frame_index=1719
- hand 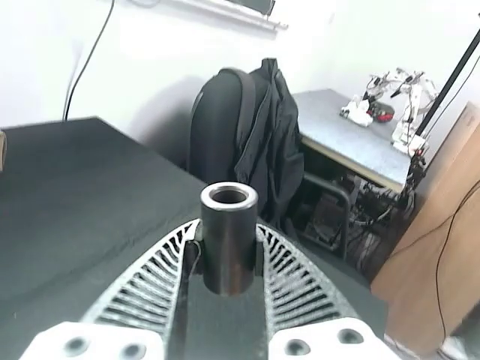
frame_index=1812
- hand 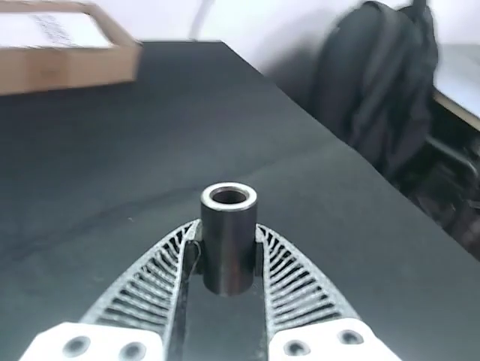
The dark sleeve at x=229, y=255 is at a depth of 11.7 centimeters.
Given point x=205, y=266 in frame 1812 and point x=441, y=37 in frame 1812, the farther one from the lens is point x=441, y=37 in frame 1812.
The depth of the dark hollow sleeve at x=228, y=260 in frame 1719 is 11.8 centimeters.
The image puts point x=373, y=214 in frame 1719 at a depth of 152.6 centimeters.
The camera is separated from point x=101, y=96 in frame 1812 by 41.0 centimeters.
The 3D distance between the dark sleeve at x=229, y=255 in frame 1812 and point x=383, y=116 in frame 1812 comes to 85.8 centimeters.
